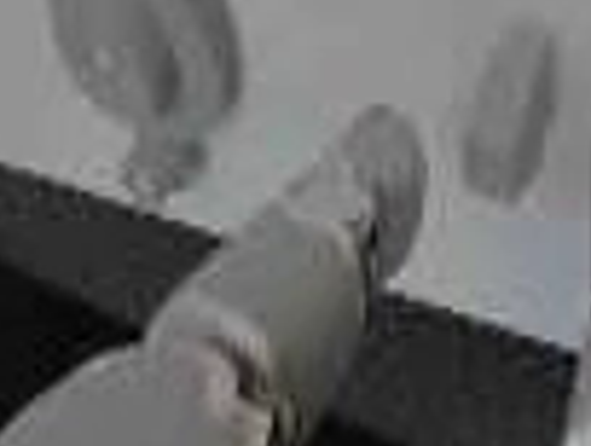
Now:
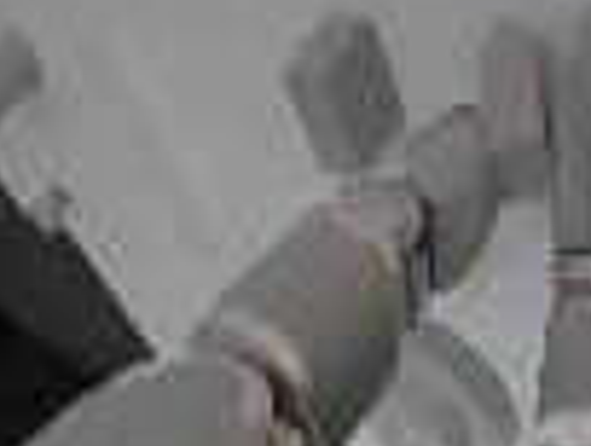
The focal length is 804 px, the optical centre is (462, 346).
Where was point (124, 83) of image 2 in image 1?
out of view
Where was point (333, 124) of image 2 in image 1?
out of view
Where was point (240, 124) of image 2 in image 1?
out of view
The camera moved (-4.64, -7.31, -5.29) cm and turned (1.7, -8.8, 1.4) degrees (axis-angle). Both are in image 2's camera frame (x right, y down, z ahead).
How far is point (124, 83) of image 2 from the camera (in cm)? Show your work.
Same point in image 1: out of view, so can't triangulate
Estimated depth ~ 22.3 cm
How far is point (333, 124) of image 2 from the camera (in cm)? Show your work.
Same point in image 1: out of view, so can't triangulate
Estimated depth ~ 14.5 cm
